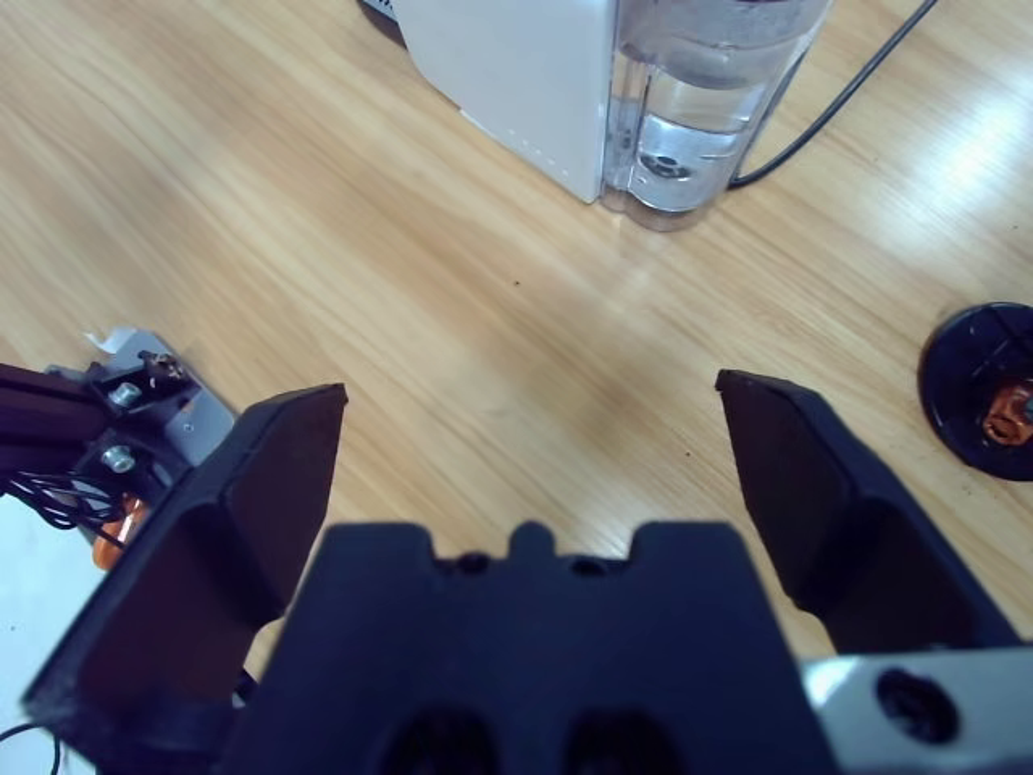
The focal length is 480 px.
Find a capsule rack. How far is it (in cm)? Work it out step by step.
Position in the image: (990, 389)
Edge pixels: (974, 305), (974, 467)
Span in pixels = 467 - 305 = 162 px
True span: about 10.1 cm
Distance = focal length * true span / span in pixels = 480 * 10.1 / 162 = 29.9 cm
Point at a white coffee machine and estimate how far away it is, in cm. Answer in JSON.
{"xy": [517, 65], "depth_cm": 26.3}
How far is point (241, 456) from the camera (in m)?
0.079
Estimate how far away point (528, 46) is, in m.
0.243
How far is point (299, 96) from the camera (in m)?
0.372
